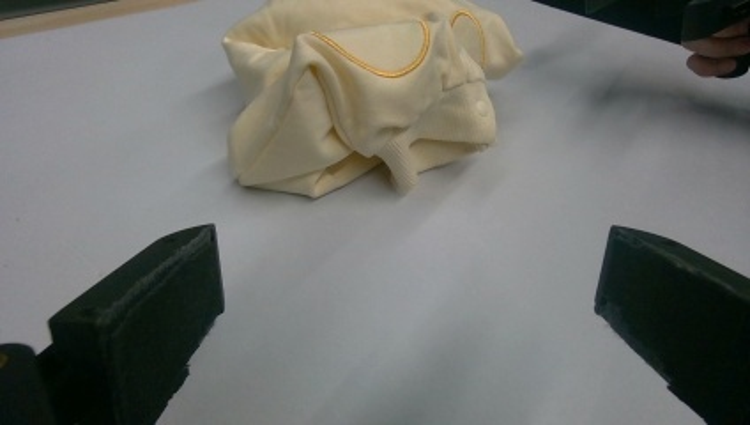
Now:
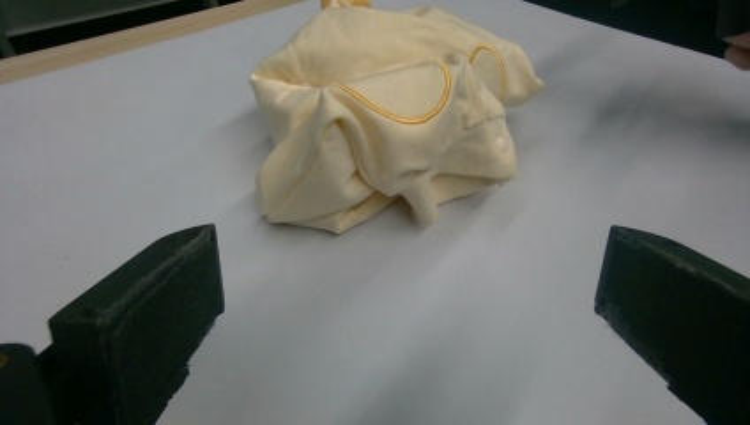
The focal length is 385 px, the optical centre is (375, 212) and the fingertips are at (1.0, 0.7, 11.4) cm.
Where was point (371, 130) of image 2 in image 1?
[347, 81]
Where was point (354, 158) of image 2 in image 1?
[330, 112]
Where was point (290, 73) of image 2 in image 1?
[265, 36]
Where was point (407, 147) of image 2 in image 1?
[385, 101]
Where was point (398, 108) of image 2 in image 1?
[376, 60]
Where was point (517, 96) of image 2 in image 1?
[497, 66]
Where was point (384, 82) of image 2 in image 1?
[361, 34]
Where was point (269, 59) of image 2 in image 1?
[243, 22]
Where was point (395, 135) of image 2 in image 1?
[372, 87]
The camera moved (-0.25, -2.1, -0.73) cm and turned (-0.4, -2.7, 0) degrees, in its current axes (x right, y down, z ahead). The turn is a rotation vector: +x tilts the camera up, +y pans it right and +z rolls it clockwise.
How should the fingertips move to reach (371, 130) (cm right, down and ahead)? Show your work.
Same point in image 1: (347, 81)
Lens distortion: small
Corrected for the turn = (347, 81) rotated by (0.4, 2.7, 0) degrees = (365, 78)
Parallax in y = 78 - 130 = -52 px
Pixels from centre = 78 - 212 = -134 px
Depth = (focal length * move down - pixels from centre * move ahead) / parallax = (385 * (-2.1) - (-134) * (-0.73)) / (-52) = (-808.5 - 97.82) / (-52) = -906.32 / (-52) = 17.4 cm
Right of the camera = (x - centre x) * depth / focal length = (371 - 375) * 17.4 / 385 = -0.2 cm
Down from the camera = (y - centre y) * depth / focal length = (130 - 212) * 17.4 / 385 = -3.7 cm
Offset = (right, down, depth) - fingertips = (-0.2, -3.7, 17.4) - (1.0, 0.7, 11.4) = (-1.2, -4.4, 6.0) cm
Would the fingertips close on that exact spot? no
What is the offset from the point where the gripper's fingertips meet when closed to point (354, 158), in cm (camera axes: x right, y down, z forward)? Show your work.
Same point in image 1: (330, 112)
Lens distortion: small
Corrected for the turn = (330, 112) rotated by (0.4, 2.7, 0) degrees = (348, 110)
Parallax in y = 110 - 158 = -48 px
Pixels from centre = 110 - 212 = -102 px
Depth = (focal length * move down - pixels from centre * move ahead) / parallax = (385 * (-2.1) - (-102) * (-0.73)) / (-48) = (-808.5 - 74.46) / (-48) = -882.96 / (-48) = 18.4 cm
Right of the camera = (x - centre x) * depth / focal length = (354 - 375) * 18.4 / 385 = -1.0 cm
Down from the camera = (y - centre y) * depth / focal length = (158 - 212) * 18.4 / 385 = -2.6 cm
Offset = (right, down, depth) - fingertips = (-1.0, -2.6, 18.4) - (1.0, 0.7, 11.4) = (-2.0, -3.3, 7.0) cm
Would the fingertips close on that exact spot? no
